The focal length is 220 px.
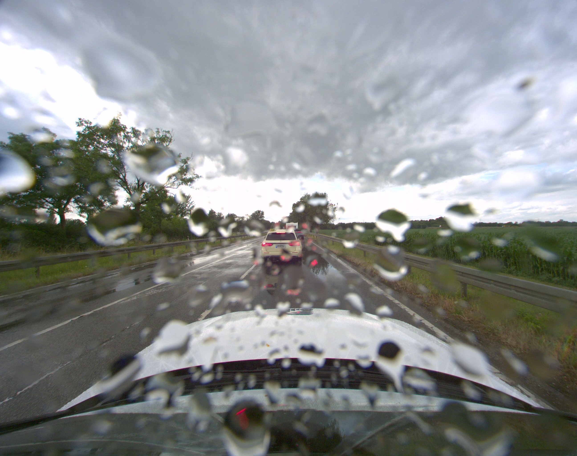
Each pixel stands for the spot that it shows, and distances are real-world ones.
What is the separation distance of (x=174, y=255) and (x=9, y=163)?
19349 millimetres

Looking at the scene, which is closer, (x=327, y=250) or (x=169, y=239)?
(x=327, y=250)

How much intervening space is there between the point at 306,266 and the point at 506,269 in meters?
10.1

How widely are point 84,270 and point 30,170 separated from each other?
20.4 m

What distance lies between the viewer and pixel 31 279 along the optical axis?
6846 millimetres

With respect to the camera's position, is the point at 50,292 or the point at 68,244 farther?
the point at 68,244

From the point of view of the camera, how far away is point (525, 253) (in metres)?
9.95

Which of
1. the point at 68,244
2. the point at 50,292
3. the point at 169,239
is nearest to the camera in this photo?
the point at 50,292

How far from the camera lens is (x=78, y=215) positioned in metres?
27.0

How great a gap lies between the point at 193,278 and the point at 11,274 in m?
6.99

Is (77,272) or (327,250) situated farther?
(327,250)

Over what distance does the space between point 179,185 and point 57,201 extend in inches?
607

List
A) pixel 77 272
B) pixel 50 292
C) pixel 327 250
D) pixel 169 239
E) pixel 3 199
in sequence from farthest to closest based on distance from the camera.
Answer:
pixel 169 239 > pixel 3 199 > pixel 327 250 > pixel 77 272 > pixel 50 292

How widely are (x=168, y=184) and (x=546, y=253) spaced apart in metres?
25.7

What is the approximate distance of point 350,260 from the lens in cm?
969

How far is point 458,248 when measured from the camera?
46.5ft

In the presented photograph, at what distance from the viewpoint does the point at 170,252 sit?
50.2 feet

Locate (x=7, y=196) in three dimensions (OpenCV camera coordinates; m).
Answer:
(-26.46, -2.76, 20.04)

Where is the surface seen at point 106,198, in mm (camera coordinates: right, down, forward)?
(-21825, -3256, 25319)

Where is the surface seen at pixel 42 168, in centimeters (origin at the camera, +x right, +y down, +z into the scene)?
(-2685, -615, 2317)

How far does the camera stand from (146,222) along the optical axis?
42587 millimetres

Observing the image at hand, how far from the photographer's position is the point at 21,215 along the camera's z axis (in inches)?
797

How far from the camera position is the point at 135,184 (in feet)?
64.4
